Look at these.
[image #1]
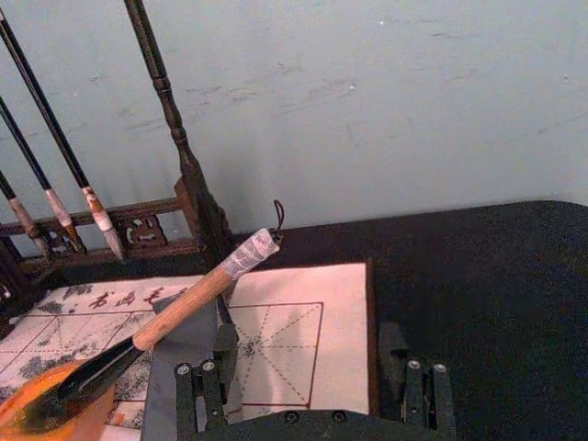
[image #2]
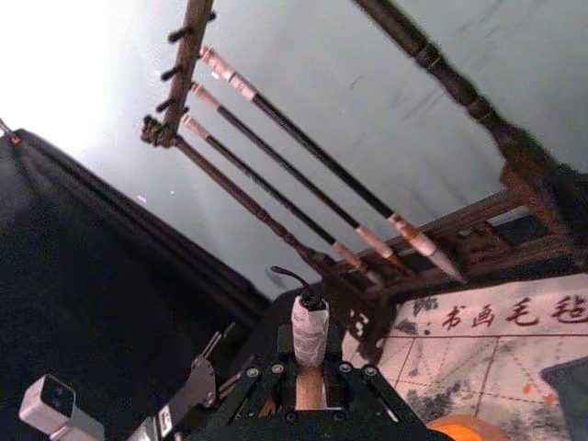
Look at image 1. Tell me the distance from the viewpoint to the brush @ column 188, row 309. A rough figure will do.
20cm
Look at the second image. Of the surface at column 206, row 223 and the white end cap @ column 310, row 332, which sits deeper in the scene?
the surface at column 206, row 223
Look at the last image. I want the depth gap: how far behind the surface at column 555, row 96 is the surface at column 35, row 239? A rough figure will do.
64cm
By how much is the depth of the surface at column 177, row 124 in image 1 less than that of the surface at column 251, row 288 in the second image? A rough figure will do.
72cm
